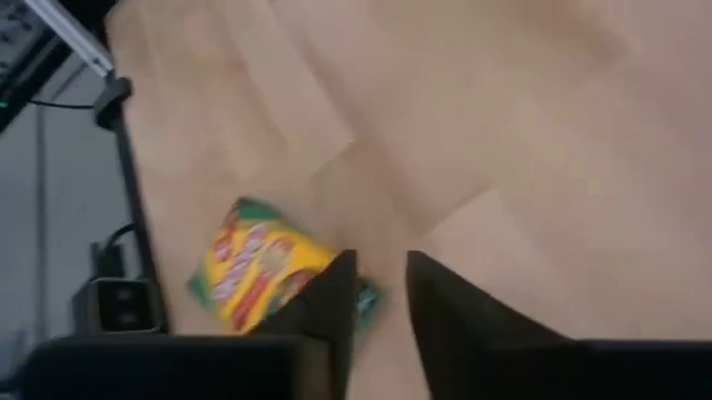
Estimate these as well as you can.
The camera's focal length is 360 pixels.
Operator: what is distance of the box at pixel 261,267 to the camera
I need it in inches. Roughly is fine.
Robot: 8 inches
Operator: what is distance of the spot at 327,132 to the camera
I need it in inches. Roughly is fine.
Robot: 10 inches
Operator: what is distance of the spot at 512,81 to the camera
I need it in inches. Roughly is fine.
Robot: 8 inches
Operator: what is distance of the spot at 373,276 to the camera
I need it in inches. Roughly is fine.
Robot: 8 inches
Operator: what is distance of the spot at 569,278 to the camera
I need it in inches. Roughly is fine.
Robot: 6 inches
